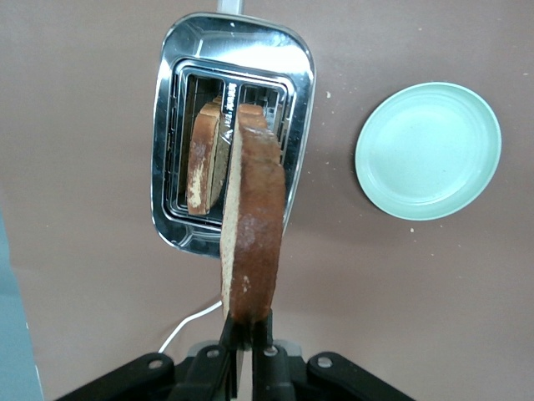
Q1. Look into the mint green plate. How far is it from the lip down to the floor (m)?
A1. 0.020 meters

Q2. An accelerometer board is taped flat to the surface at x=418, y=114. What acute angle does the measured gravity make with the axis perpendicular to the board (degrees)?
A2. 3 degrees

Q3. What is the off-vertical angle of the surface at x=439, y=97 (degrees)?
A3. 66 degrees

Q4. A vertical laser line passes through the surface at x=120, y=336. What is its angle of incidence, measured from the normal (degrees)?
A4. 0 degrees

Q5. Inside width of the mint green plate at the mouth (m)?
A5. 0.189 meters

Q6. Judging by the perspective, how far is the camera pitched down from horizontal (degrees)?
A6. 70 degrees

